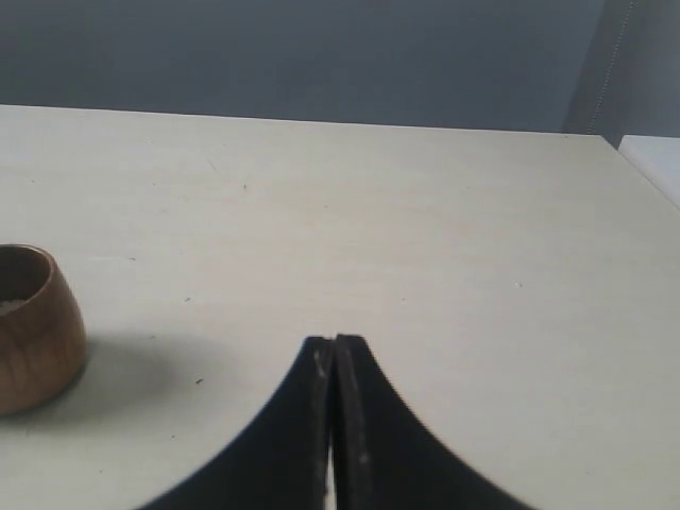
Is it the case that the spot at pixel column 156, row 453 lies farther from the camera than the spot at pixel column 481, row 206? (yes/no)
No

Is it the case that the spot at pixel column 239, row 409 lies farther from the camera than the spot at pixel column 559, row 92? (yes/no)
No

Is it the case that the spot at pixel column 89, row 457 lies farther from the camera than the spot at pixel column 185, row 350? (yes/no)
No

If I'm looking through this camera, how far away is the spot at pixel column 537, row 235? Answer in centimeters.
48.2 centimeters

